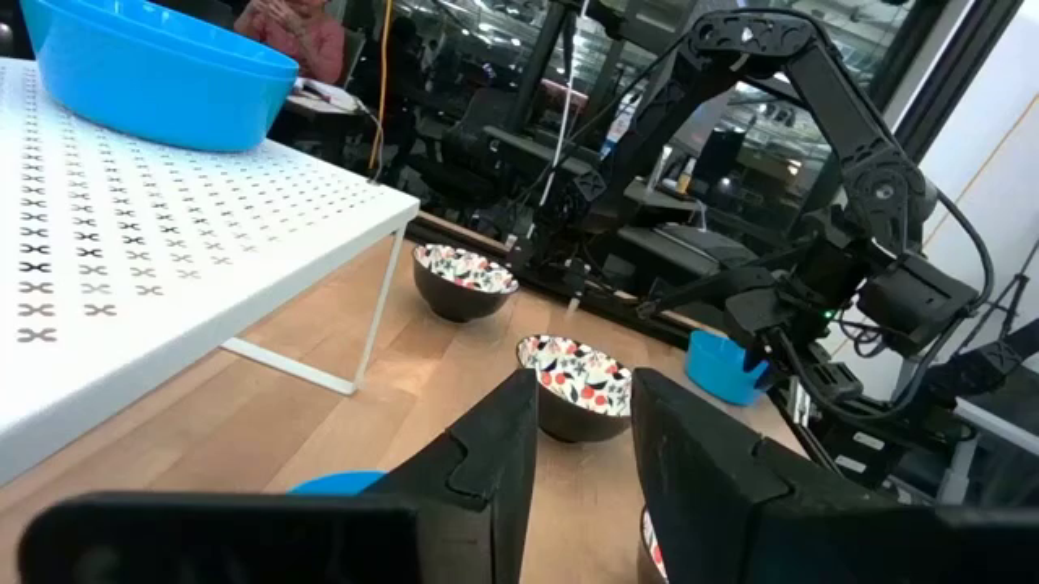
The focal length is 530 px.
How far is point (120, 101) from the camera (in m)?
0.24
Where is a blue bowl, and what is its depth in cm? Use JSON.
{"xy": [716, 372], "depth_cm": 65.4}
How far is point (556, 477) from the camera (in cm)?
39.3
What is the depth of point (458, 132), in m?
2.79
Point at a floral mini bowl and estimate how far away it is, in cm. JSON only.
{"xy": [582, 378], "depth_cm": 49.7}
